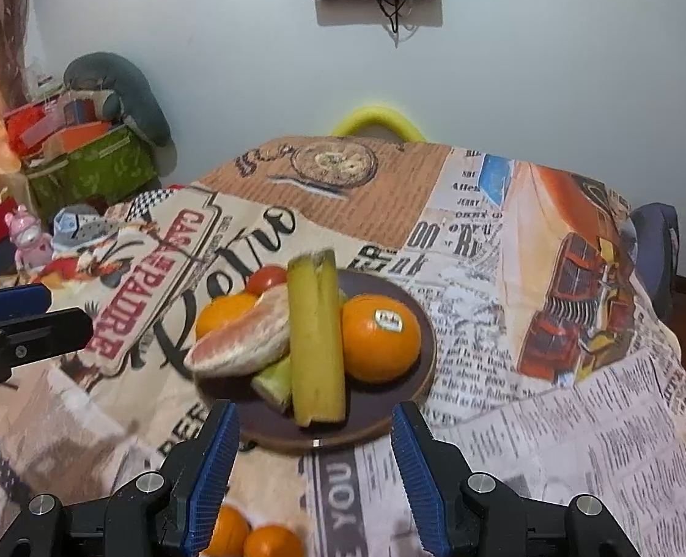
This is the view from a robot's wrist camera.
The segment joining the green slice at (278, 379) and the pink toy at (27, 238) has a length of 89.2 cm.
The green slice at (278, 379) sits 24.2 cm from the camera.
The pink toy at (27, 238) has a depth from the camera of 70.3 cm.
Measured from the camera, the point at (66, 173) is 112.7 cm away.
Of the tomato at (267, 279) and the point at (223, 262), the one farther from the camera is the point at (223, 262).
The peeled pomelo wedge at (241, 345) lies at roughly 23.9 cm from the camera.
Comparing the point at (241, 225) with the point at (390, 177), the nearer to the camera is the point at (241, 225).
